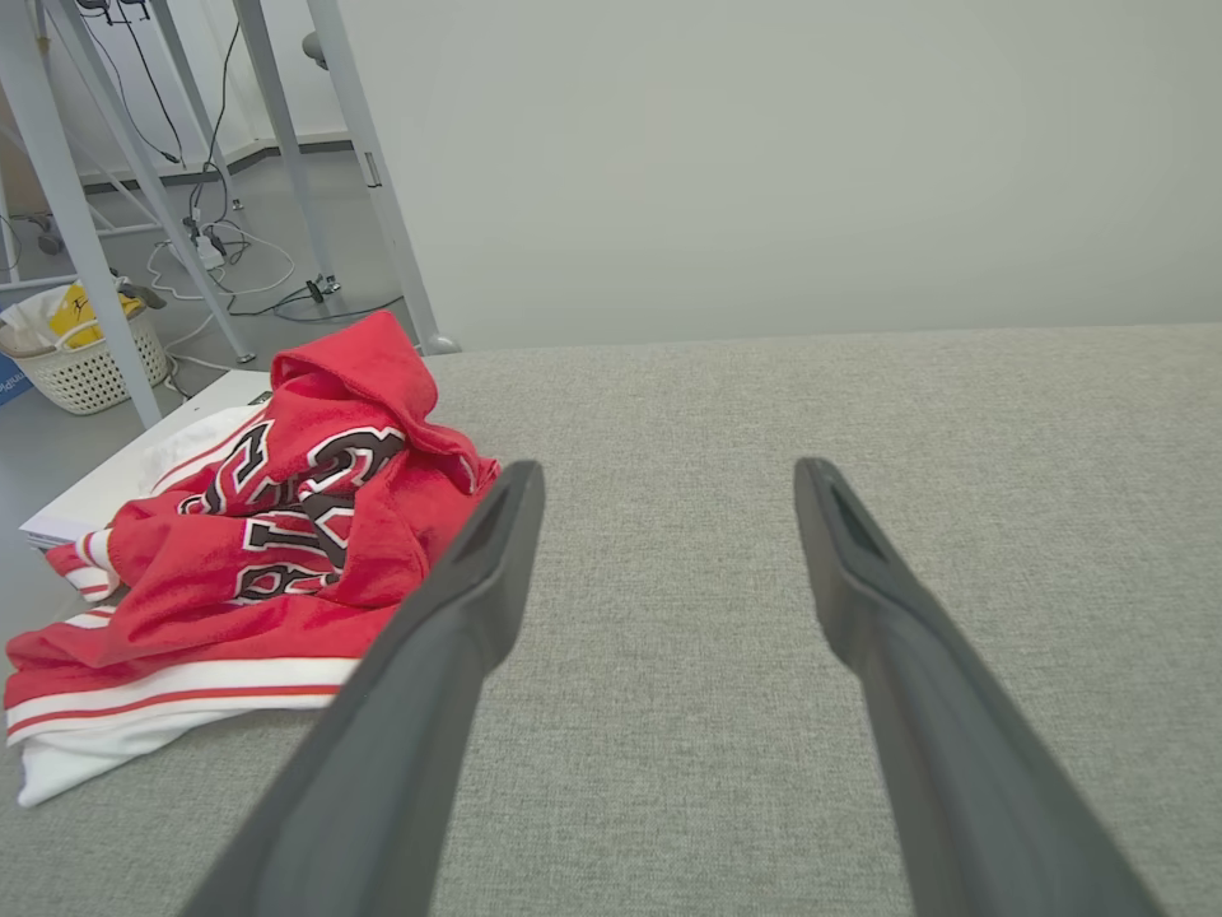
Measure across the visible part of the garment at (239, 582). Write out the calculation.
Real size ≈ 20.8 cm
Edges: (24, 767), (427, 422)
Size in pixels = √((427 − 24)² + (767 − 422)²) = 531 px
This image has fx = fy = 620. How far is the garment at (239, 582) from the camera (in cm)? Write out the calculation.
Distance = focal length × real size / size in pixels = 620 × 20.8 / 531 = 24.3 cm
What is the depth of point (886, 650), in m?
0.074
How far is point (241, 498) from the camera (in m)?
0.261
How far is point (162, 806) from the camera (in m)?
0.220
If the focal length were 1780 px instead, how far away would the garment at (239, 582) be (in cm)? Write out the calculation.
Distance = focal length × real size / size in pixels = 1780 × 20.8 / 531 = 69.7 cm
